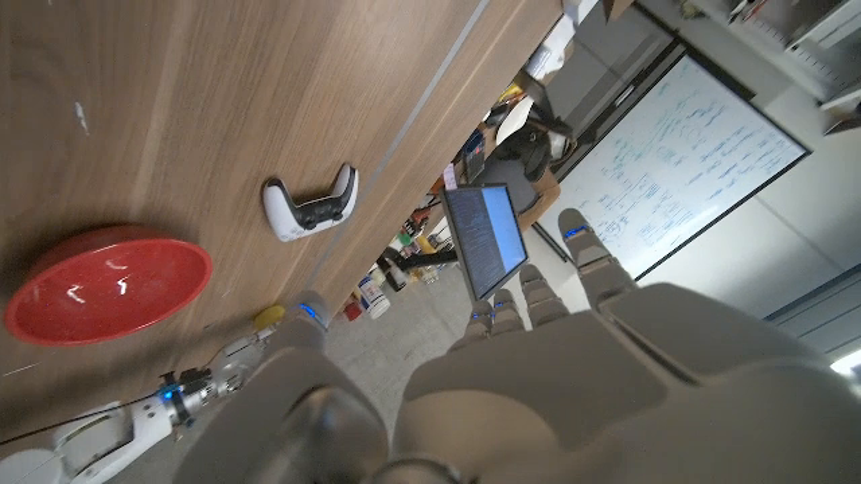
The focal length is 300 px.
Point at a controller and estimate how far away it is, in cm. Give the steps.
Position in the image: (311, 207)
Edge pixels: (266, 212), (357, 195)
Size in pixels = sqrt((357 - 266)^2 + (212 - 195)^2) = 93 px
Real size ≈ 14.8 cm
Distance = focal length * real size / size in pixels = 300 * 14.8 / 93 = 47.7 cm
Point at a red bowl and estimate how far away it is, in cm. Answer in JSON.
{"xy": [106, 285], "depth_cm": 36.2}
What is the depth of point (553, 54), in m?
1.10
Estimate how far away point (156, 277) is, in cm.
39.0
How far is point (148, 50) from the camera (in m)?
0.24
